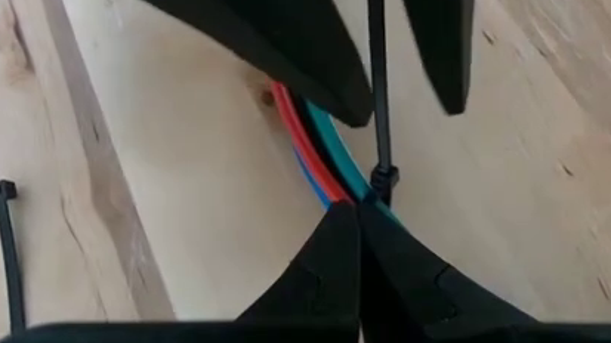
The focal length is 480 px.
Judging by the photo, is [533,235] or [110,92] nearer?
[533,235]

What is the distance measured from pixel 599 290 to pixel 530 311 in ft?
0.066

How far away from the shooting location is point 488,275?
131 mm

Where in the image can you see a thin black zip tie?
(373, 52)

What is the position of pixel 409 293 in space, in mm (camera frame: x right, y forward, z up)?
(14, 67, -17)

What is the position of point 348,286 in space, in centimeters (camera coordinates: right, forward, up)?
(0.6, 6.8, -1.6)

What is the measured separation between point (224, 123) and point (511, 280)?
0.314 ft

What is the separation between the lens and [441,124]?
14.4 cm

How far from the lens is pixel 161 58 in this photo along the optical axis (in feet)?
0.528

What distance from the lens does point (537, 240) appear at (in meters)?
0.132

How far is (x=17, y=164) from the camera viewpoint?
0.154 meters

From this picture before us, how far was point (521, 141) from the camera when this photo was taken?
14.1 centimetres

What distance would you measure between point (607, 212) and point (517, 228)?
2.6 centimetres

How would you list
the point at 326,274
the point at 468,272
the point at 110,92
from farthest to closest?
the point at 110,92 → the point at 468,272 → the point at 326,274

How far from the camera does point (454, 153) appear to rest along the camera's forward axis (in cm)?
14.2

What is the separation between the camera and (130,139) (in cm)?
15.3

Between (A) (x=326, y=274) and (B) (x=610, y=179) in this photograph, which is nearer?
(A) (x=326, y=274)

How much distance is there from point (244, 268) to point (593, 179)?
104 mm
